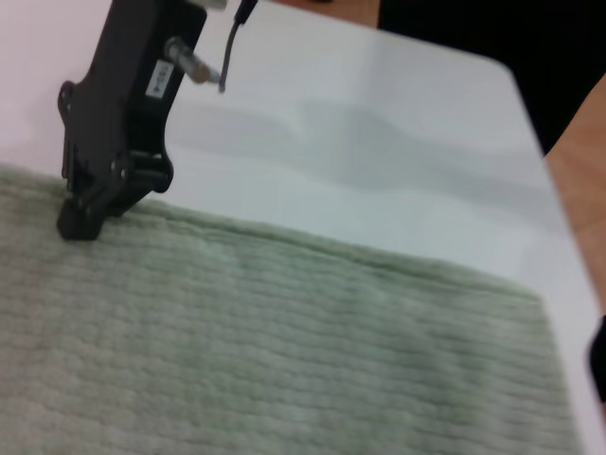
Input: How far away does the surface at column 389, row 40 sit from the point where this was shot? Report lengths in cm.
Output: Looking through the camera, the surface at column 389, row 40 is about 65.0 cm away.
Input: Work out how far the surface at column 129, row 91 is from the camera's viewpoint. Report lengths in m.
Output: The camera is separated from the surface at column 129, row 91 by 0.268 m.
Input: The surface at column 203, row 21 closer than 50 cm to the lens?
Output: Yes
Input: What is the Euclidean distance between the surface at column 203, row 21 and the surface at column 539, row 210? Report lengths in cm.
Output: The distance of the surface at column 203, row 21 from the surface at column 539, row 210 is about 31.1 cm.
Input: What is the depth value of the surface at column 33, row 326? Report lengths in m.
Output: Measured from the camera, the surface at column 33, row 326 is 0.274 m away.
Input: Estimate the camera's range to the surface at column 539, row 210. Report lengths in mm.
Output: The camera is separated from the surface at column 539, row 210 by 458 mm.
